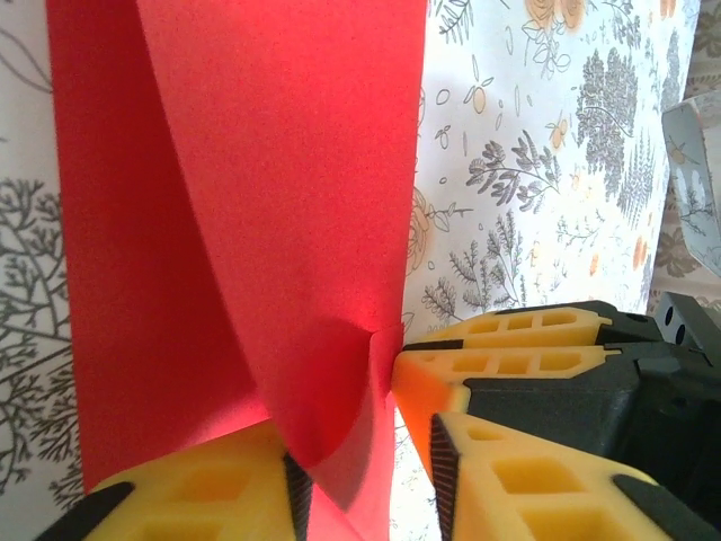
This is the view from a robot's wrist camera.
From the lens, the point at (41, 454) is about 0.07 m away.
When the point at (107, 357) and the point at (348, 494) are compared by distance to the camera, the closer is the point at (107, 357).
Seen from the camera, the point at (252, 73) lies at a depth of 0.09 m.
In camera coordinates, the point at (699, 375) has a depth of 0.09 m.
The camera is separated from the point at (186, 292) by 0.09 m.
